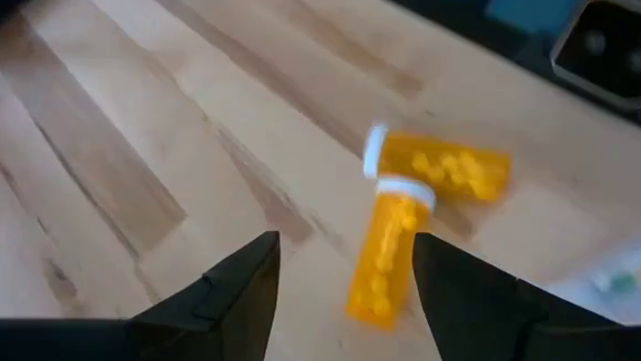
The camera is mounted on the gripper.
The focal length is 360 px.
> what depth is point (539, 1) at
approx. 200 mm
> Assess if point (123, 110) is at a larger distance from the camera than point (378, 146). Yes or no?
yes
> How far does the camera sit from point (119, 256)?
approx. 202 mm
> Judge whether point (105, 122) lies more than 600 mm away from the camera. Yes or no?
no
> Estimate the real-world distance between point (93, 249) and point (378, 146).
approx. 175 mm
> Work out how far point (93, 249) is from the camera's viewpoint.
approx. 208 mm
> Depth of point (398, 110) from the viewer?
approx. 197 mm
